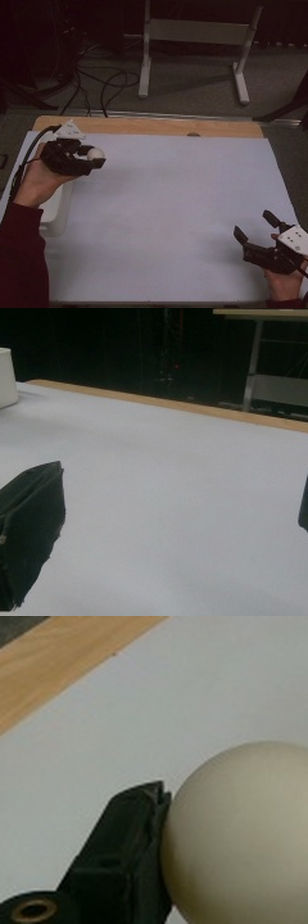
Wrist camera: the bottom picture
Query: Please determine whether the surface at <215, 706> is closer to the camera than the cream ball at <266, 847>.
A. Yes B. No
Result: B.
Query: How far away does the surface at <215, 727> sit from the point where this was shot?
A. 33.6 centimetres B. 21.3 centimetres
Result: A.
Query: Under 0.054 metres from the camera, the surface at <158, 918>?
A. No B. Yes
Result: A.
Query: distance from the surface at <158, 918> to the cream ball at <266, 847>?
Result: 2.3 centimetres.
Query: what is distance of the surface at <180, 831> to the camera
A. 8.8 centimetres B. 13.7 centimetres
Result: A.
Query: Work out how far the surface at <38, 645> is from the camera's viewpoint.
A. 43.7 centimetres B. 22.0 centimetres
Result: A.
